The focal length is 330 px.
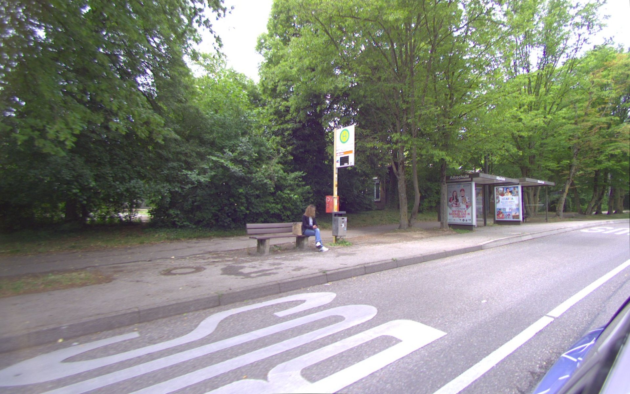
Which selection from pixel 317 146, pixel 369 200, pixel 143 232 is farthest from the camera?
pixel 369 200

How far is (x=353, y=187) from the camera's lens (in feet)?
70.2

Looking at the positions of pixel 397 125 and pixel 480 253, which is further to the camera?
pixel 397 125

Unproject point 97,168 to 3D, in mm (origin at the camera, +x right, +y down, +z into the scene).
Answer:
(-7345, -821, 11231)

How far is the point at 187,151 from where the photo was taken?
45.9 ft

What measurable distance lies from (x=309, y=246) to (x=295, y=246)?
0.42 meters

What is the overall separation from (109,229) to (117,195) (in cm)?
229

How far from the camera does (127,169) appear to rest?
11772 mm

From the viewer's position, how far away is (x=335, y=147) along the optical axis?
10148 millimetres

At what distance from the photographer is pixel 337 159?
10081 mm

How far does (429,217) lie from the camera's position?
21.9m

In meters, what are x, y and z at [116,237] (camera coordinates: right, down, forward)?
(-6.83, 1.51, 11.45)

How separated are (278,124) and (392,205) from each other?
11.6 metres

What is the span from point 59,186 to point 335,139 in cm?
872

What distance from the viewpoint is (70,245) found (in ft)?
33.0

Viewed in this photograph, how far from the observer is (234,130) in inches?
586

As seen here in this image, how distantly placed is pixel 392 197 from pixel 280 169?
12.0m

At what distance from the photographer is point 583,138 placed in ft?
73.7

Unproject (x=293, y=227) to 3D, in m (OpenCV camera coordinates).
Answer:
(-0.47, 0.90, 8.97)

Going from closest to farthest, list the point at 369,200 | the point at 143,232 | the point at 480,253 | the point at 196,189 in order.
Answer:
the point at 480,253
the point at 143,232
the point at 196,189
the point at 369,200

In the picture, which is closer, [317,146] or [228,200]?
[228,200]

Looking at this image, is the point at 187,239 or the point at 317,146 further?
the point at 317,146

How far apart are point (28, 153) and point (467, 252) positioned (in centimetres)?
1318
